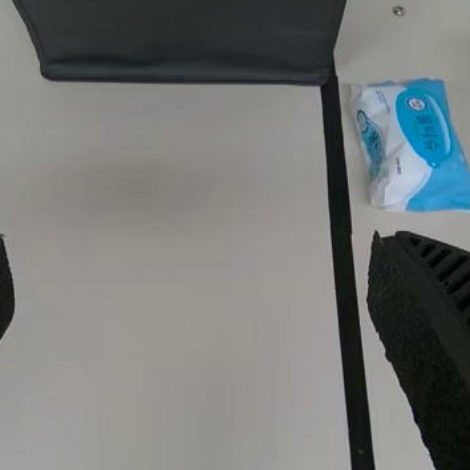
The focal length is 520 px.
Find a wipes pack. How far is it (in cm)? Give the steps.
Pixel: (420, 171)
Endpoints: (402, 85), (427, 210)
Size in pixels = √((427 - 402)² + (210 - 85)²) = 127 px
Actual size ≈ 11.6 cm
Distance from the camera = focal length × actual size / size in pixels = 520 × 11.6 / 127 = 47.5 cm
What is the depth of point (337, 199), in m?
0.483
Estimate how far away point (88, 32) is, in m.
0.485
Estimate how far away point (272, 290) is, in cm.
44.7
